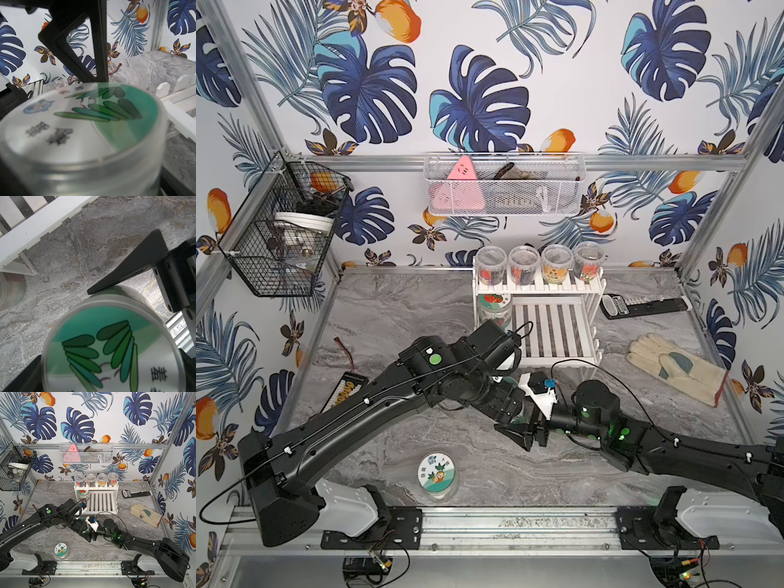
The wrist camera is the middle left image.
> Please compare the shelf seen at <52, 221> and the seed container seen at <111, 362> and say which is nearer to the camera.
The seed container.
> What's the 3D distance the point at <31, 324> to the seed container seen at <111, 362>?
262 millimeters.
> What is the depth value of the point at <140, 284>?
317 millimeters.
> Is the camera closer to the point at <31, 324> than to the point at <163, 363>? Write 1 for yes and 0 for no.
0
